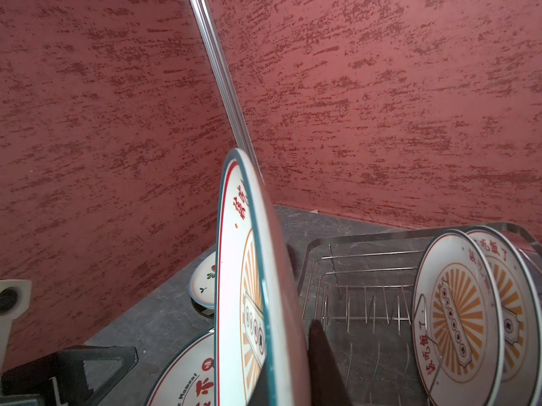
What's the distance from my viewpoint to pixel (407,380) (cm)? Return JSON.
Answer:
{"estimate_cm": 30.4}
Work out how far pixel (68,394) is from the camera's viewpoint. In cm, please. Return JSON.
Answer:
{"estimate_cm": 26.5}
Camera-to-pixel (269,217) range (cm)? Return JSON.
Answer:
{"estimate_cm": 8.0}
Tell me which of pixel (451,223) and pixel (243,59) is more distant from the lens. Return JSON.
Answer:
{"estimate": "pixel (243,59)"}
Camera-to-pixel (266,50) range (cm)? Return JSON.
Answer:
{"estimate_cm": 60.9}
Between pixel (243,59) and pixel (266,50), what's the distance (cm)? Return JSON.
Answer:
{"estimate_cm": 9.4}
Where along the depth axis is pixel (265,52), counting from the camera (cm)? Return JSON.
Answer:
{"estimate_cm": 61.1}
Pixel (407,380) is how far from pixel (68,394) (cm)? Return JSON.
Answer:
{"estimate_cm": 37.5}
